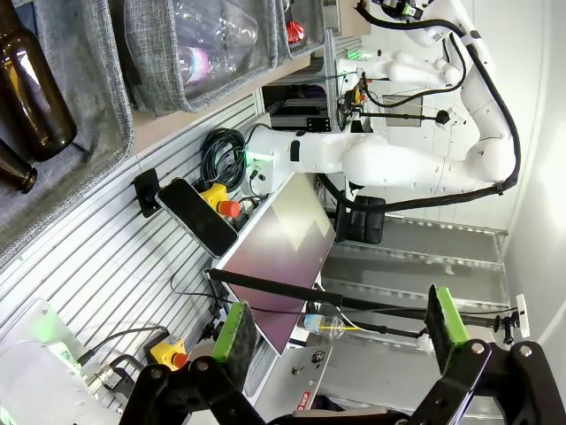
Query: Determine whether the spot at 33,325 or the spot at 359,249 is closer to the camera.
Result: The spot at 33,325, by the look of it.
Query: Depth order question: does the spot at 226,293 come after the spot at 317,362 going away from the camera? (Y/N)
Result: N.
Query: Give me the direct distance from the spot at 33,325 to the spot at 195,165.
Result: Somewhere around 48 centimeters.
Query: does the spot at 195,165 exceed 50 centimeters in distance from the camera
(Y/N)
Result: Y.
Query: I need to know if the spot at 108,413 is closer than 20 centimeters to the camera. (Y/N)
Result: N.
Query: Could you estimate how far the spot at 348,137 is from the camera?
Result: I'd estimate 81 centimeters.
